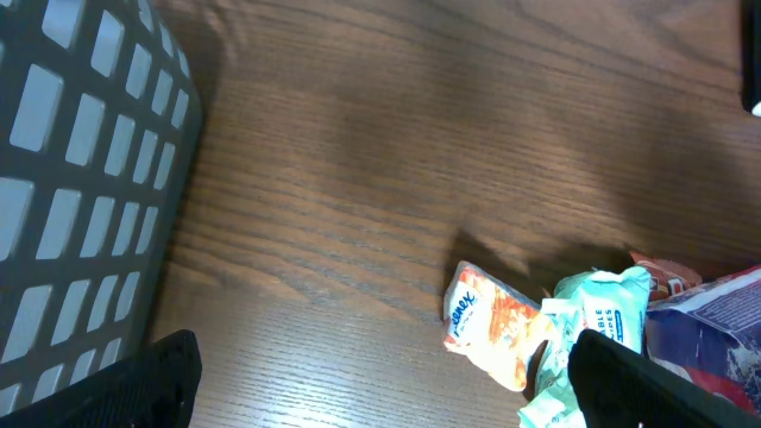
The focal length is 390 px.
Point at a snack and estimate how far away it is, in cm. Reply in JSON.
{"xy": [497, 327], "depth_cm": 21.5}
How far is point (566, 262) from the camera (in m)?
0.261
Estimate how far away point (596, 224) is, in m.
0.264
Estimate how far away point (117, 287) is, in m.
0.197
